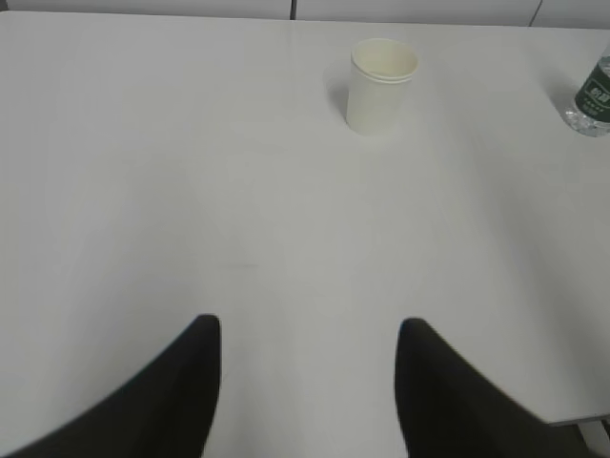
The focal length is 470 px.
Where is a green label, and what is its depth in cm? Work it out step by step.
Location: (594, 95)
Opposite edges: (592, 72), (592, 117)
Size in the image = 117 − 72 = 45 px
True size ≈ 5.2 cm
Depth = focal length × true size / size in the image = 470 × 5.2 / 45 = 54.3 cm
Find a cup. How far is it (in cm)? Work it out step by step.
Location: (384, 64)
Opposite edges: (378, 133), (386, 39)
Size in the image = √((386 − 378)² + (133 − 39)²) = 94 px
True size ≈ 9.9 cm
Depth = focal length × true size / size in the image = 470 × 9.9 / 94 = 49.5 cm
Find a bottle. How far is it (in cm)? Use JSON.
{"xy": [587, 116], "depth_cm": 55.6}
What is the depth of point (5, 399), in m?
0.32
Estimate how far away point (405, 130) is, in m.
0.55
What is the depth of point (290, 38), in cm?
65.3
